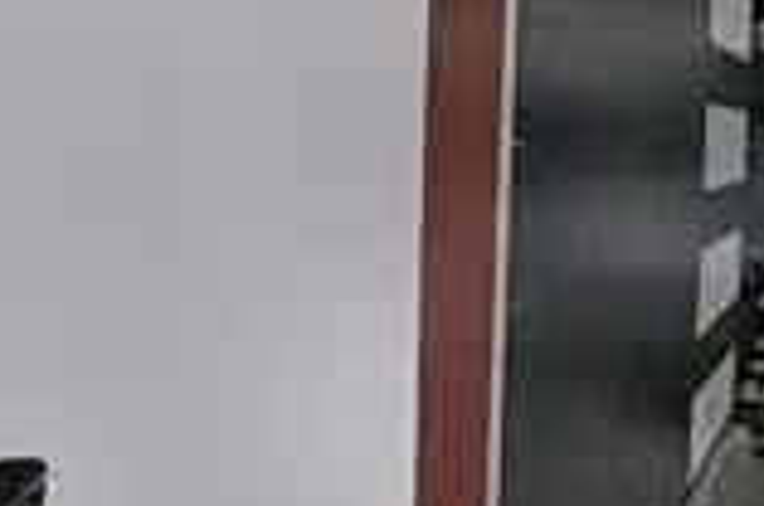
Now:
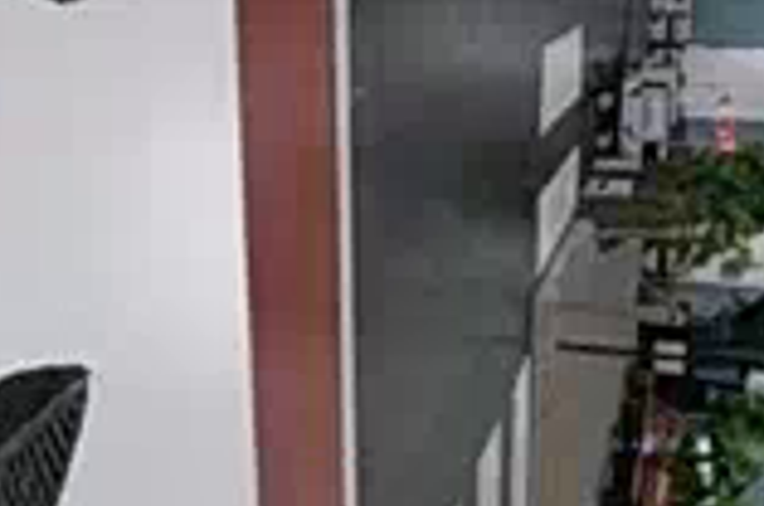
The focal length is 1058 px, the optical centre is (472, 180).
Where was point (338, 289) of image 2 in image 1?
[484, 502]
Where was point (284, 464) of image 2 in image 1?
out of view
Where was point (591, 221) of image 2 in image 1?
[747, 427]
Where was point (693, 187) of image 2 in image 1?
out of view
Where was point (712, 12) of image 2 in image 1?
out of view
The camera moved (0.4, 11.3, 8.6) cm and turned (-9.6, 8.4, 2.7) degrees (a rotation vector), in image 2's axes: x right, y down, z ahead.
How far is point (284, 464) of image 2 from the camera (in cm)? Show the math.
Match in image 1: out of view, so can't triangulate
Depth ≈ 307.2 cm
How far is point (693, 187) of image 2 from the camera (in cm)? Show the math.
Match in image 1: out of view, so can't triangulate
Depth ≈ 937.8 cm
